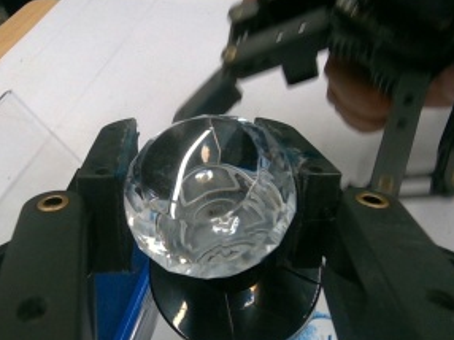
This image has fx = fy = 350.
What's the camera's distance to the faceted crystal knob at pixel (208, 188)? Use m. Roughly is fine.
The faceted crystal knob at pixel (208, 188) sits 0.08 metres from the camera.
Give your best guess for how wide the faceted crystal knob at pixel (208, 188) is. Use m. Roughly is fine.
In reality, the faceted crystal knob at pixel (208, 188) is 0.04 metres wide.
